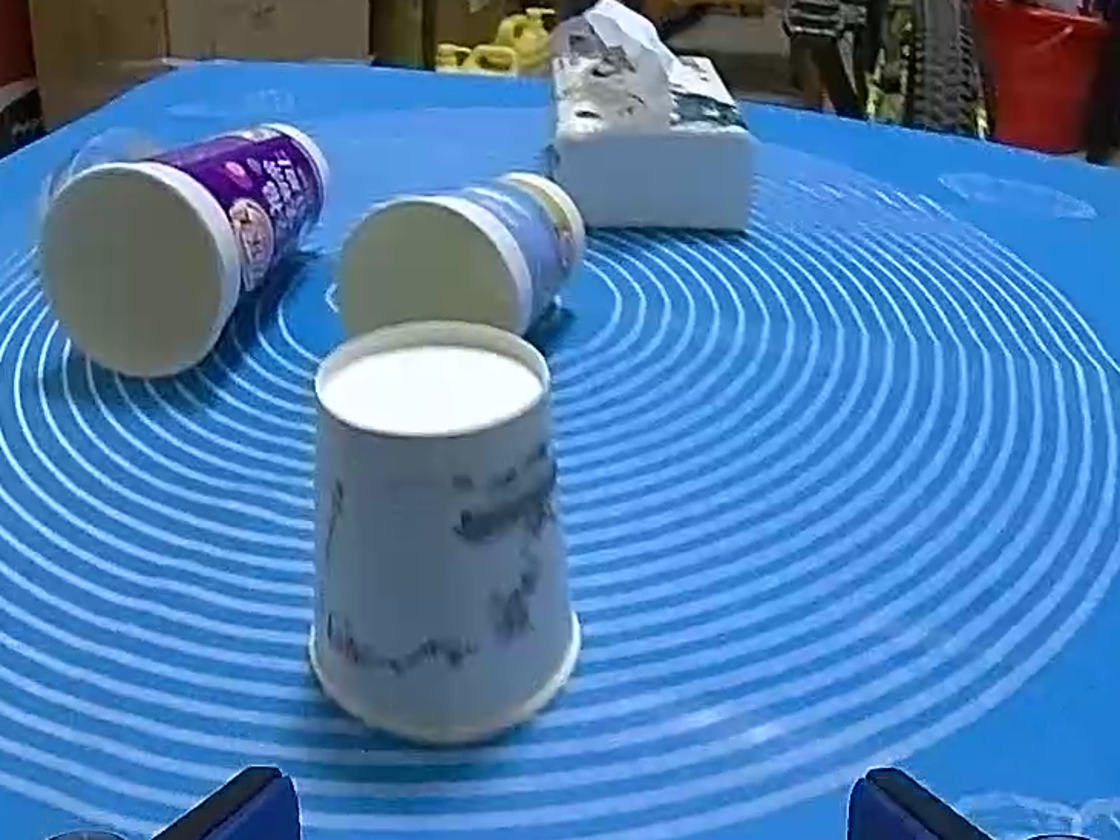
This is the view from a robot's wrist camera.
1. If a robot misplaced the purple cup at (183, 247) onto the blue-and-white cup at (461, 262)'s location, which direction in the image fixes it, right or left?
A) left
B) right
A)
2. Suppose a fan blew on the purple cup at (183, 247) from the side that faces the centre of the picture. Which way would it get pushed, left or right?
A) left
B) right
A)
